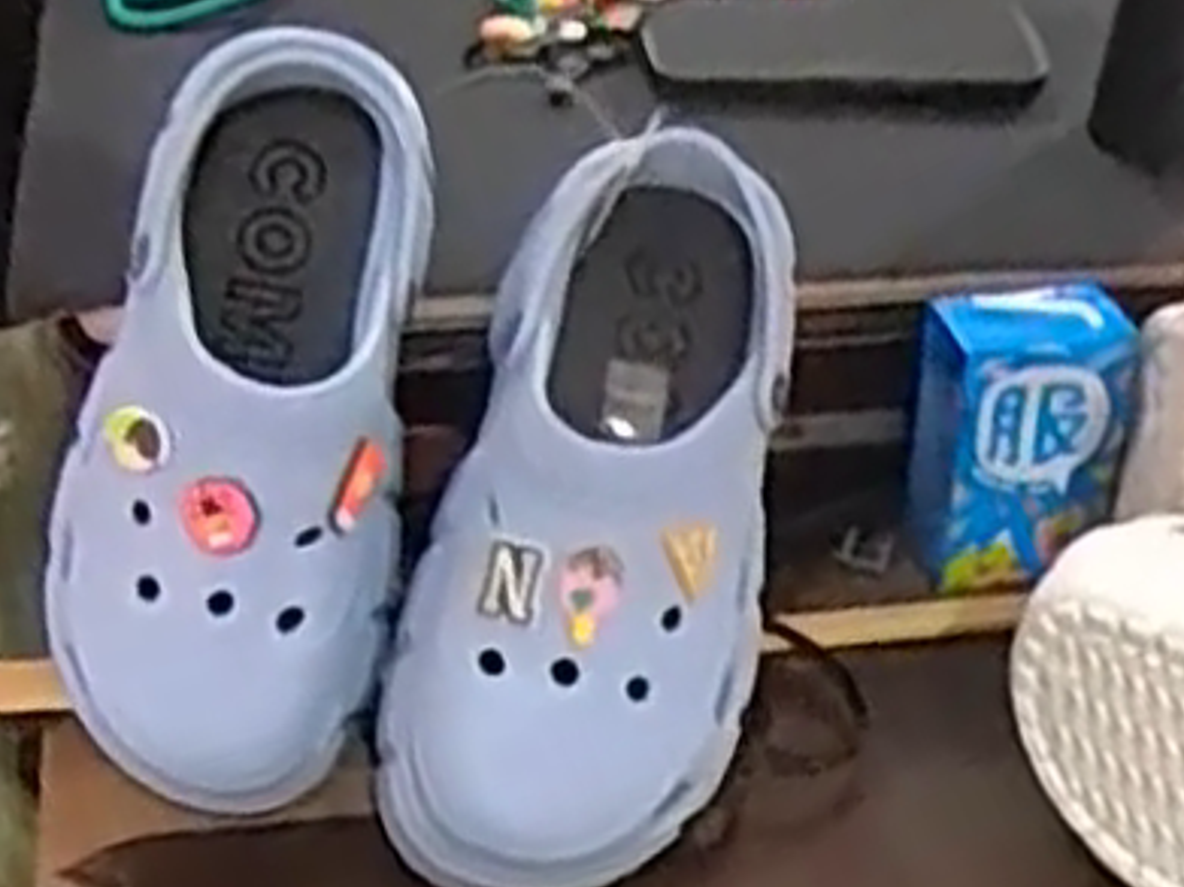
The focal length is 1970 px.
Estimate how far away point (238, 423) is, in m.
0.58
